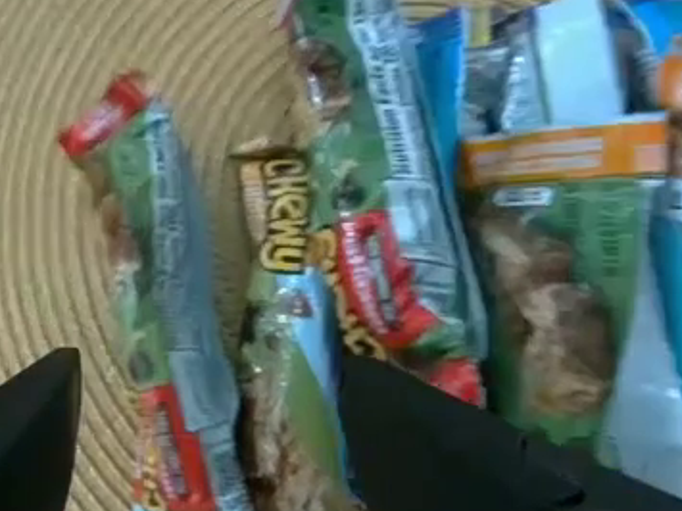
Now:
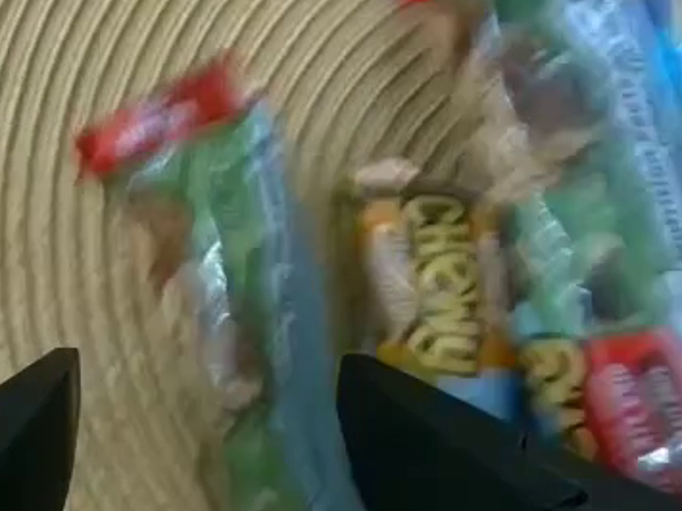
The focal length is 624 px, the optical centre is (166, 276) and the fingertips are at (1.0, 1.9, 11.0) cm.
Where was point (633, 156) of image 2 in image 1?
[374, 112]
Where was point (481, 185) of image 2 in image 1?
[302, 144]
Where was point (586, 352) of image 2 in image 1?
[336, 232]
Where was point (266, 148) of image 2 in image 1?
[157, 128]
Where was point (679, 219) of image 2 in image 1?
[404, 150]
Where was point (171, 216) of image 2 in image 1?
[104, 172]
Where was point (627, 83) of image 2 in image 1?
[378, 69]
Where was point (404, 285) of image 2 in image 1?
[261, 216]
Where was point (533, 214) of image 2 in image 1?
[317, 154]
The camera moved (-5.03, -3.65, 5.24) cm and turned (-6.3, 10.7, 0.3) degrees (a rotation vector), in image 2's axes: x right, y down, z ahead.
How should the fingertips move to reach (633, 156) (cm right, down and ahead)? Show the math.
Same point in image 1: (374, 112)
Lens distortion: small
With the camera's turn undone = (374, 112) rotated by (6.3, -10.7, -0.3) degrees = (255, 44)
Disparity in x = 255 - 633 = -378 px
Pixels from centre = 255 - 166 = 89 px
Depth = (focal length * move right - pixels from centre * move ahead) / disparity = (624 * (-5.03) - 89 * 5.24) / (-378) = (-3138.72 - 466.36) / (-378) = -3605.08 / (-378) = 9.5 cm
Right of the camera = (x - centre x) * depth / focal length = (633 - 166) * 9.5 / 624 = 7.1 cm
Down from the camera = (y - centre y) * depth / focal length = (156 - 276) * 9.5 / 624 = -1.8 cm
Offset = (right, down, depth) - fingertips = (7.1, -1.8, 9.5) - (1.0, 1.9, 11.0) = (6.1, -3.7, -1.5) cm
Between the fingers? no
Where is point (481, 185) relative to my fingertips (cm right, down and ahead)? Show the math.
Same point in image 1: (302, 144)
Lens distortion: small
With the camera's turn undone = (302, 144) rotated by (6.3, -10.7, -0.3) degrees = (185, 74)
Disparity in x = 185 - 481 = -296 px
Pixels from centre = 185 - 166 = 19 px
Depth = (focal length * move right - pixels from centre * move ahead) / disparity = (624 * (-5.03) - 19 * 5.24) / (-296) = (-3138.72 - 99.56) / (-296) = -3238.28 / (-296) = 10.9 cm
Right of the camera = (x - centre x) * depth / focal length = (481 - 166) * 10.9 / 624 = 5.5 cm
Down from the camera = (y - centre y) * depth / focal length = (185 - 276) * 10.9 / 624 = -1.6 cm
Offset = (right, down, depth) - fingertips = (5.5, -1.6, 10.9) - (1.0, 1.9, 11.0) = (4.5, -3.5, -0.1) cm
Between the fingers? no
